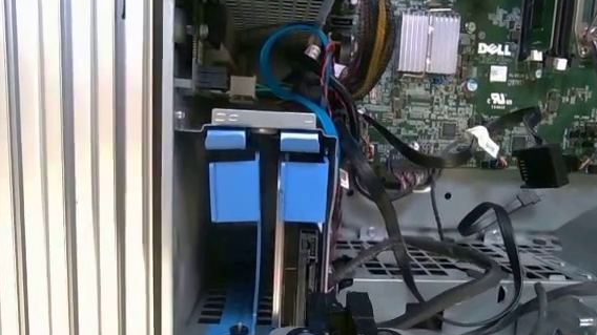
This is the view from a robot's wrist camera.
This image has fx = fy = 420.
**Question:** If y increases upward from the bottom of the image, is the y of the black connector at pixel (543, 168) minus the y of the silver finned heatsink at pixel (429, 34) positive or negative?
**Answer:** Negative

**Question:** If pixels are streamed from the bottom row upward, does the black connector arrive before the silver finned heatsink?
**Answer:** Yes

